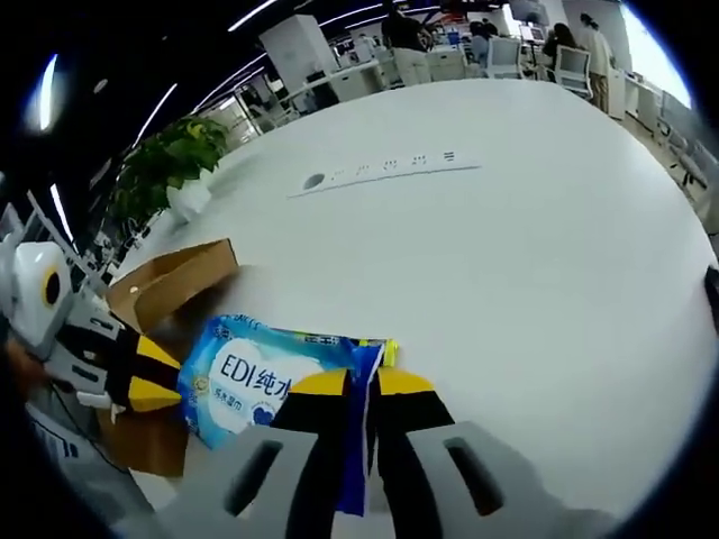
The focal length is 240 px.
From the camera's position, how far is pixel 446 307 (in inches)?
6.54

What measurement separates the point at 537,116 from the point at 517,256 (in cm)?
37.0

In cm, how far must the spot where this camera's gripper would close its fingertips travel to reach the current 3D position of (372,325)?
5.2

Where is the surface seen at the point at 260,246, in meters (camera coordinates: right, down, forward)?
(-0.138, -0.026, 0.304)

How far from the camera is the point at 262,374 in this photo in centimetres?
13.6

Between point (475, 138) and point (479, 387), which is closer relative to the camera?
point (479, 387)

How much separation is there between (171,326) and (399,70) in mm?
2719

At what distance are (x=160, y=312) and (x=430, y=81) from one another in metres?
2.693

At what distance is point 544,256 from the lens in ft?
0.508

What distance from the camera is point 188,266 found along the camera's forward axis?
0.196 meters

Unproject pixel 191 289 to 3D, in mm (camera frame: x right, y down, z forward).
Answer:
(-177, 25, 201)

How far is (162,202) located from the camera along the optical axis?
0.398m

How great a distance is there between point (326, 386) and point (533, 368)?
0.431 ft

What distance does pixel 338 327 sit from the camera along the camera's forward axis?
18.8 centimetres

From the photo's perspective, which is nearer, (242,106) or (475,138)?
(475,138)

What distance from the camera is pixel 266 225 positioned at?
13.07 inches

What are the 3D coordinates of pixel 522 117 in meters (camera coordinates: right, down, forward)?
(0.301, -0.276, 0.297)

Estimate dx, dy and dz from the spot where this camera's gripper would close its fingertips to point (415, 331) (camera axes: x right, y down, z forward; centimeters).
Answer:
(2.8, -0.7, 3.6)

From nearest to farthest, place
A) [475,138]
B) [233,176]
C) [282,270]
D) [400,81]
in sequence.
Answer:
[282,270] → [475,138] → [233,176] → [400,81]

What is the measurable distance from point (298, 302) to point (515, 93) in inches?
26.20

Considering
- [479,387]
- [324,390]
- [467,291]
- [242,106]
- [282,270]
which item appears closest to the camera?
[324,390]

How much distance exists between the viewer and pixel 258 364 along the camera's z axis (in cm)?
14.3

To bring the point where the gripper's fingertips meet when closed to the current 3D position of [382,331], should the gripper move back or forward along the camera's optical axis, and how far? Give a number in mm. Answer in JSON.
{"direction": "forward", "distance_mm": 45}

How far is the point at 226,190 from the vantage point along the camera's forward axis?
55.7 cm

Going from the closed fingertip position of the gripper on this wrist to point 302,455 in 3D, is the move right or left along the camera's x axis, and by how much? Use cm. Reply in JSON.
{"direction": "left", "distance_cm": 2.6}

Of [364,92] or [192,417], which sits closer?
[192,417]

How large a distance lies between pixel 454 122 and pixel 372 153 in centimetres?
16.4
